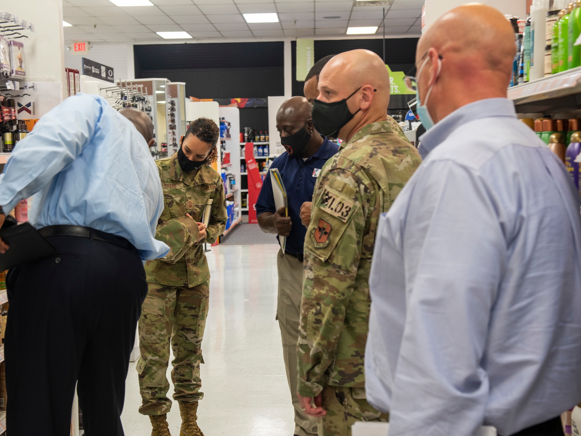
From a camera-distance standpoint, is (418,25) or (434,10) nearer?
(434,10)

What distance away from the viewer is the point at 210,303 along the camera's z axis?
5.63 m

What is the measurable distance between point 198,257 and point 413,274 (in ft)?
7.00

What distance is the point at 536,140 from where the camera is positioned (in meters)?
0.99

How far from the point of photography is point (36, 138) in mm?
1551

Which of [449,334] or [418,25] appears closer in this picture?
[449,334]

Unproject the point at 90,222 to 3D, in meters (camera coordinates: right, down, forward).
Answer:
(-0.67, 0.01, 1.69)

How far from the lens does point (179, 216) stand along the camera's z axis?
9.79ft

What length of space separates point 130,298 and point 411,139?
2140 millimetres

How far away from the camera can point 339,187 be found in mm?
1507

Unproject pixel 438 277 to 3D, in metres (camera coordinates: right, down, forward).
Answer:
(0.25, 0.10, 0.86)

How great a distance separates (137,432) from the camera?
2.96 m

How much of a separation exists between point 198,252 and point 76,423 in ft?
3.58

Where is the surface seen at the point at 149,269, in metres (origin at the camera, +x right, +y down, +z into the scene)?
(-0.80, 0.29, 2.87)

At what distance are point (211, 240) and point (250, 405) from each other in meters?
1.13

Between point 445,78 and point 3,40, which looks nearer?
point 445,78

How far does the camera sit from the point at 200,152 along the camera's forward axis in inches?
115

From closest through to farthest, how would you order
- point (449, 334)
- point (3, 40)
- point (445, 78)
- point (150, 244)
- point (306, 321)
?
1. point (449, 334)
2. point (445, 78)
3. point (306, 321)
4. point (150, 244)
5. point (3, 40)

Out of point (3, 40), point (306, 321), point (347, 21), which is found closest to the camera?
point (306, 321)

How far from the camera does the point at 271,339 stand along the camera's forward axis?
15.0ft

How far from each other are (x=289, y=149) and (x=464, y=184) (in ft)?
6.81

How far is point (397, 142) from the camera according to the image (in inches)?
65.1

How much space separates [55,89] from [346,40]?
11565mm
